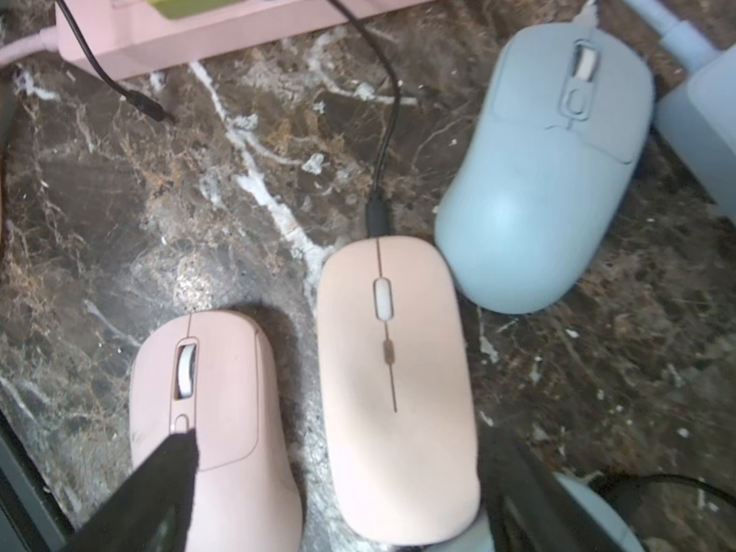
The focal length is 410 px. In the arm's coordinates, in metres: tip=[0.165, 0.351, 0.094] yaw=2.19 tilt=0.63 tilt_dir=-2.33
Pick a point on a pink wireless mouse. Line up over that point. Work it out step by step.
Pink wireless mouse: pixel (395, 366)
Going straight down, the gripper lands at: (362, 391)
Offset right in the image: about 0.013 m
Offset up in the image: about 0.009 m
Image right, in the arm's axes = (cos(yaw), sin(yaw)) = (cos(2.19), sin(2.19)) = (-0.580, 0.814)
Image up, in the arm's axes = (-sin(yaw), cos(yaw)) = (-0.814, -0.580)
Move = offset right * image right + offset up * image up = 0.013 * (-0.580, 0.814) + 0.009 * (-0.814, -0.580) = (-0.015, 0.005) m
New position = tip + move = (0.165, 0.351) + (-0.015, 0.005) = (0.150, 0.356) m
Length of the move = sqrt((-0.015)^2 + 0.005^2) = 0.016 m
Lined up to begin with (within 0.02 m)? 0.016 < 0.02, so yes
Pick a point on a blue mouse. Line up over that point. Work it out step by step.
Blue mouse: pixel (535, 192)
Going straight down, the gripper lands at: (362, 391)
Offset right in the image: about 0.063 m
Offset up in the image: about 0.067 m
Image right, in the arm's axes = (cos(yaw), sin(yaw)) = (cos(2.19), sin(2.19)) = (-0.580, 0.814)
Image up, in the arm's axes = (-sin(yaw), cos(yaw)) = (-0.814, -0.580)
Move = offset right * image right + offset up * image up = 0.063 * (-0.580, 0.814) + 0.067 * (-0.814, -0.580) = (-0.091, 0.012) m
New position = tip + move = (0.165, 0.351) + (-0.091, 0.012) = (0.074, 0.363) m
Length of the move = sqrt((-0.091)^2 + 0.012^2) = 0.092 m
Lined up to begin with (within 0.02 m)? 0.092 >= 0.02, so no
